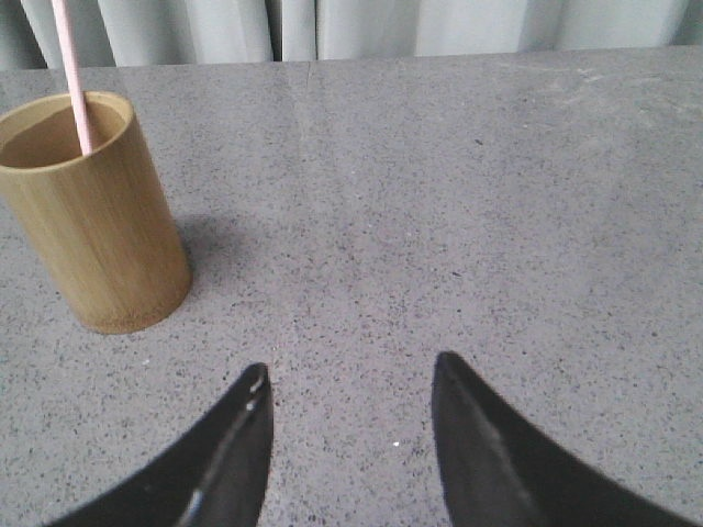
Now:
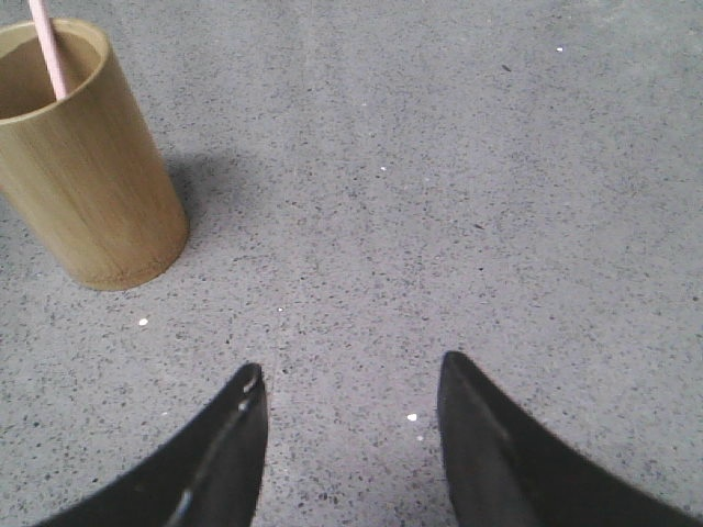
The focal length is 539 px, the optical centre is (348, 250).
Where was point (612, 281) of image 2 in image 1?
[578, 320]
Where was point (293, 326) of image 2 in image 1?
[286, 363]
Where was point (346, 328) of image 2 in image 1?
[335, 364]
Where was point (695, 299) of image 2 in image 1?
[654, 334]
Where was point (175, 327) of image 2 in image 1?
[175, 366]
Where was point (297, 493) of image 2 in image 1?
[287, 515]
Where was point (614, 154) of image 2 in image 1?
[576, 212]
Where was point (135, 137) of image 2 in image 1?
[150, 190]
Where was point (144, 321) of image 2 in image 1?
[146, 360]
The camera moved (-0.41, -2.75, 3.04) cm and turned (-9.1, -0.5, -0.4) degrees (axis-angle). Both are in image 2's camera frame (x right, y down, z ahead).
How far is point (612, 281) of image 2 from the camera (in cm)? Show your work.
Match in image 1: (578, 320)
Lens distortion: small
With the camera's turn undone = (578, 320) rotated by (9.1, 0.5, 0.4) degrees = (581, 236)
Parallax in y = 236 - 281 = -45 px
Pixels from centre = 236 - 250 = -14 px
Depth = (focal length * move down - pixels from centre * move ahead) / parallax = (539 * (-2.75) - (-14) * 3.04) / (-45) = (-1482.25 - (-42.56)) / (-45) = -1439.69 / (-45) = 32.0 cm
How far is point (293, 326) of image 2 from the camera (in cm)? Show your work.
Match in image 1: (286, 363)
Lens distortion: small
With the camera's turn undone = (286, 363) rotated by (9.1, 0.5, 0.4) degrees = (291, 275)
Parallax in y = 275 - 326 = -51 px
Pixels from centre = 275 - 250 = 25 px
Depth = (focal length * move down - pixels from centre * move ahead) / parallax = (539 * (-2.75) - 25 * 3.04) / (-51) = (-1482.25 - 76) / (-51) = -1558.25 / (-51) = 30.6 cm
